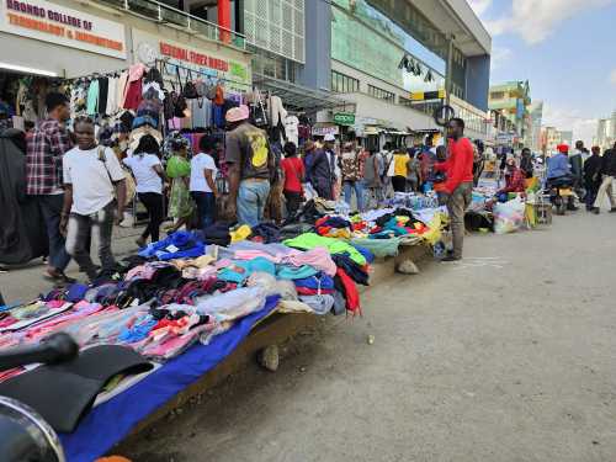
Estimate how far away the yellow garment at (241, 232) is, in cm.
432.0
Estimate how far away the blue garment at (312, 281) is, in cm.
321.9
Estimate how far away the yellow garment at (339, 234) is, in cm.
491.0
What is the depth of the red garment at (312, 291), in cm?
316.8
